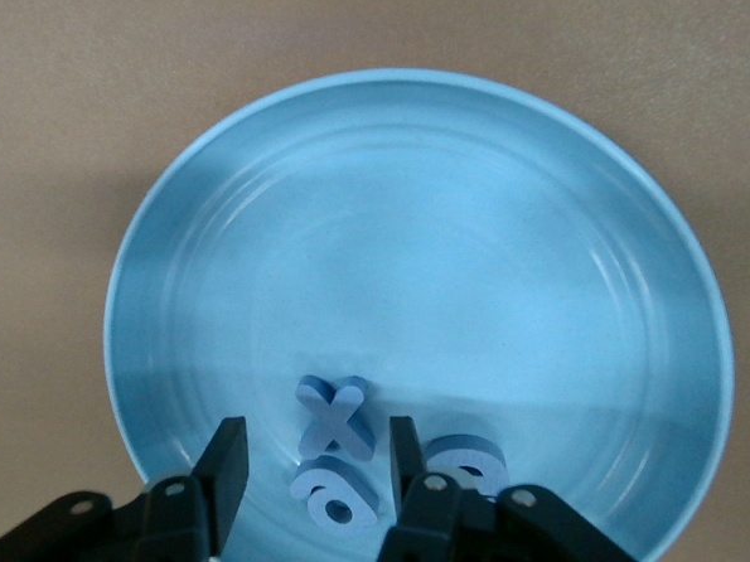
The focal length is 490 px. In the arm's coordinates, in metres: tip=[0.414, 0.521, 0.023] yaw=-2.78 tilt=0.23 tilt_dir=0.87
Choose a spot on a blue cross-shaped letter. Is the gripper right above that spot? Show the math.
Blue cross-shaped letter: pixel (334, 407)
Spot straight below the gripper: (331, 407)
Offset right in the image ~ 0.001 m
Offset up in the image ~ 0.001 m
Image right, in the arm's axes = (cos(yaw), sin(yaw)) = (cos(-2.78), sin(-2.78)) = (-0.935, -0.354)
Image up, in the arm's axes = (-sin(yaw), cos(yaw)) = (0.354, -0.935)
Move = offset right * image right + offset up * image up = 0.001 * (-0.935, -0.354) + 0.001 * (0.354, -0.935) = (-0.001, -0.001) m
Target = tip + move = (0.414, 0.521) + (-0.001, -0.001) = (0.413, 0.520) m
Length of the move = sqrt((-0.001)**2 + (-0.001)**2) = 0.001 m
Lined up (within 0.02 m)? 0.001 < 0.02, so yes
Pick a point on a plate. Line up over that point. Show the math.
Plate: pixel (426, 233)
Spot straight below the gripper: (331, 407)
Offset right in the image ~ 0.034 m
Offset up in the image ~ 0.066 m
Image right, in the arm's axes = (cos(yaw), sin(yaw)) = (cos(-2.78), sin(-2.78)) = (-0.935, -0.354)
Image up, in the arm's axes = (-sin(yaw), cos(yaw)) = (0.354, -0.935)
Move = offset right * image right + offset up * image up = 0.034 * (-0.935, -0.354) + 0.066 * (0.354, -0.935) = (-0.008, -0.074) m
Target = tip + move = (0.414, 0.521) + (-0.008, -0.074) = (0.406, 0.447) m
Length of the move = sqrt((-0.008)**2 + (-0.074)**2) = 0.074 m
Lined up to begin with (within 0.02 m)? 0.074 >= 0.02, so no
